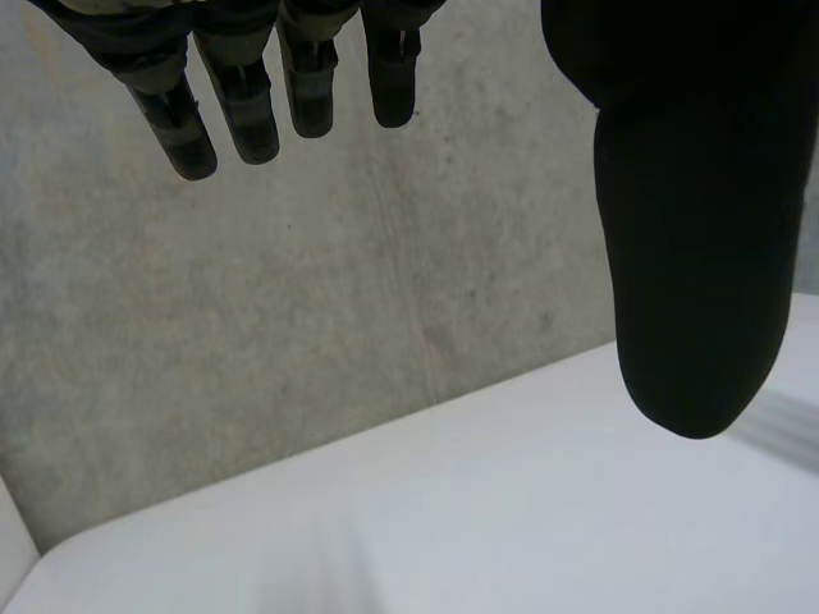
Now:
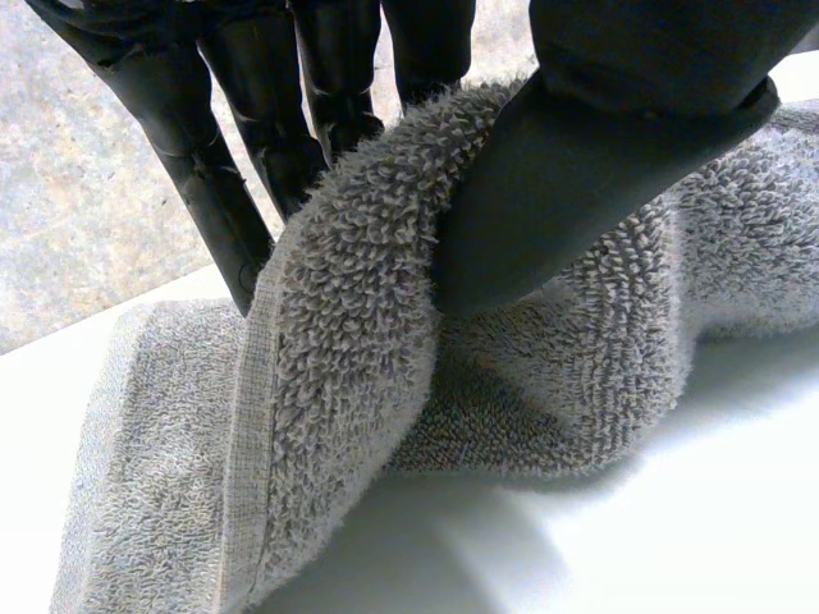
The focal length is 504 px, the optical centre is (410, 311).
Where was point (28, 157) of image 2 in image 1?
[180, 349]
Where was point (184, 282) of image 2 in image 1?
[290, 468]
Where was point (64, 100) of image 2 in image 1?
[218, 302]
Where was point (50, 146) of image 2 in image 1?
[199, 339]
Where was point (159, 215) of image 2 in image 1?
[277, 401]
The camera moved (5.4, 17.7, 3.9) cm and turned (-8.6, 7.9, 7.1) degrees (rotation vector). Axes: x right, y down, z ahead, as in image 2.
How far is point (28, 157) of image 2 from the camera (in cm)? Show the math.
In image 1: (180, 349)
Lens distortion: small
Without the rotation = (180, 349) rotated by (8.6, -7.9, -7.1) degrees = (94, 308)
Disparity in y = 308 - 157 = 151 px
Pixels from centre = 308 - 311 = -3 px
Depth = (focal length · move down - pixels from centre · move ahead) / disparity = (504 · 17.7 - (-3) · 3.9) / 151 = (8920.8 - (-11.7)) / 151 = 8932.5 / 151 = 59.2 cm
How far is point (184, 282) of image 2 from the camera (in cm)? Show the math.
In image 1: (290, 468)
Lens distortion: small
Without the rotation = (290, 468) rotated by (8.6, -7.9, -7.1) degrees = (236, 411)
Disparity in y = 411 - 282 = 129 px
Pixels from centre = 411 - 311 = 100 px
Depth = (focal length · move down - pixels from centre · move ahead) / disparity = (504 · 17.7 - 100 · 3.9) / 129 = (8920.8 - 390) / 129 = 8530.8 / 129 = 66.1 cm
